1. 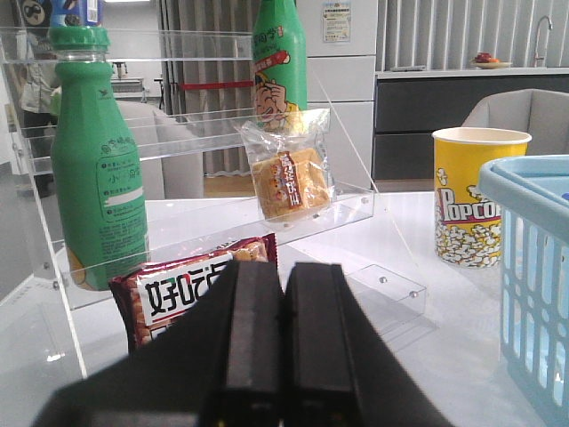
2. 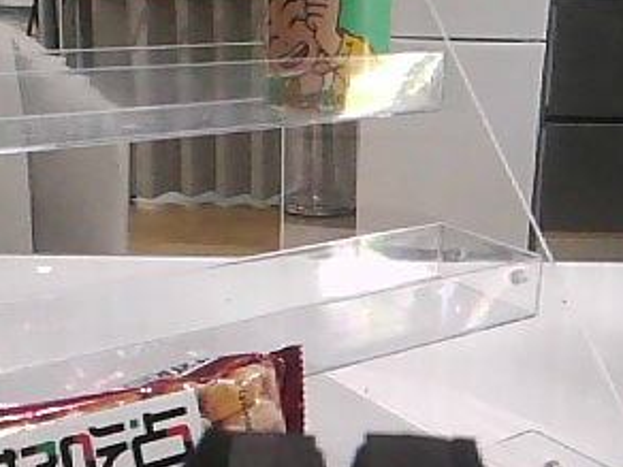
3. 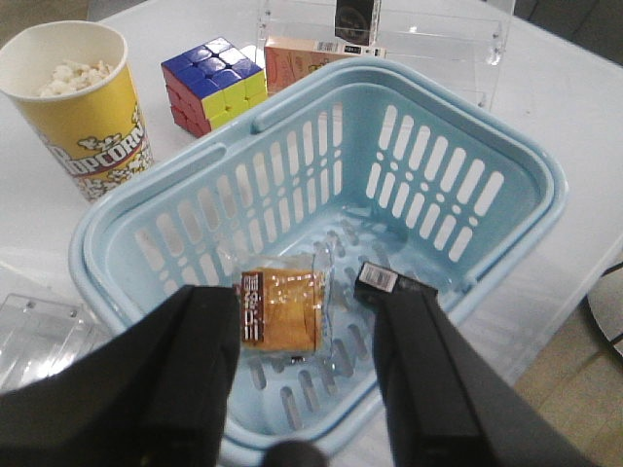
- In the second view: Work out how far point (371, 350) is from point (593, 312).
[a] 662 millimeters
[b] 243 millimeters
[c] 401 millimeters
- [c]
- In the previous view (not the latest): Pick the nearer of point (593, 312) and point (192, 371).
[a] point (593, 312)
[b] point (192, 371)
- [b]
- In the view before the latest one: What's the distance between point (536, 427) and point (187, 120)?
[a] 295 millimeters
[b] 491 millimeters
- [a]
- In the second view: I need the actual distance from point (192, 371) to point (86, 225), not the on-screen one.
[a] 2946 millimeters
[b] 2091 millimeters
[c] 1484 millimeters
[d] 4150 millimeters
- [c]
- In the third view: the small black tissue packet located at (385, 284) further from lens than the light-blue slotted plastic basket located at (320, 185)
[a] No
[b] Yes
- [a]
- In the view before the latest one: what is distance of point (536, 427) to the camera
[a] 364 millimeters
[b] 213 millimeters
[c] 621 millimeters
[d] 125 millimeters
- [c]
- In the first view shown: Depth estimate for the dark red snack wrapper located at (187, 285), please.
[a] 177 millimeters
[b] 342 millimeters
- [b]
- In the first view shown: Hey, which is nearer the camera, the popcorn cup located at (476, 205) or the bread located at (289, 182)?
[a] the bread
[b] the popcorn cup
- [a]
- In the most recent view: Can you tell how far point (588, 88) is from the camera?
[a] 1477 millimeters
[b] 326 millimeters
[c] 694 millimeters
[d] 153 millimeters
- [c]
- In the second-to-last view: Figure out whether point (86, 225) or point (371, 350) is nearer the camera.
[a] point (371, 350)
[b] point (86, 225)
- [a]
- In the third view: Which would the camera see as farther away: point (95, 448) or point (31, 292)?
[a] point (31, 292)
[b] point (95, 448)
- [a]
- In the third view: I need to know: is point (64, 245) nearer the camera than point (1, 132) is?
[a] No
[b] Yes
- [b]
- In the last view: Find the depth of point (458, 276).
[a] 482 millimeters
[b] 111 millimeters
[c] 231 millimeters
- [a]
